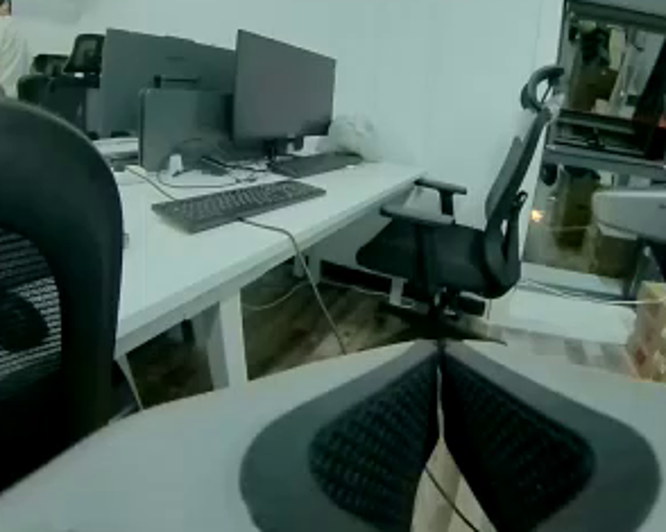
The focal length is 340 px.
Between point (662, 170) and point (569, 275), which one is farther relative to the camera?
point (569, 275)

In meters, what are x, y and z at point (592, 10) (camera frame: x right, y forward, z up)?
(1.282, 1.080, 1.291)

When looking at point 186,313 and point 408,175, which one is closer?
point 186,313

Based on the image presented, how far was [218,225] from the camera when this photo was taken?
0.709 meters

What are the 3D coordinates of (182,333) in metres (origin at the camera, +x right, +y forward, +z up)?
(-0.680, 1.614, -0.317)

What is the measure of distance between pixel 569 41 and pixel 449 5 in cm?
74.6

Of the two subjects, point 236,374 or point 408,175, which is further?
point 408,175

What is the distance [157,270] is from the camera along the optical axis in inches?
20.90

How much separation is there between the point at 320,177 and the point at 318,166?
98 mm

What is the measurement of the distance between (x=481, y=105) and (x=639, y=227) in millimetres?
1525

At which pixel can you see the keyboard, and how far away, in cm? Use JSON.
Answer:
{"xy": [238, 204], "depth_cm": 77.6}

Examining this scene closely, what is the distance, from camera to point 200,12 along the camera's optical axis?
1997 mm

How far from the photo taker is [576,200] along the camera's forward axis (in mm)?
1658

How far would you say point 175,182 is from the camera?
38.62 inches

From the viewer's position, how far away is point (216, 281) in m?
0.546

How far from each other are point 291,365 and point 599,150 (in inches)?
74.86

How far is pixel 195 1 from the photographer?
6.536 feet

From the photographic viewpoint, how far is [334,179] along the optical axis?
3.825ft
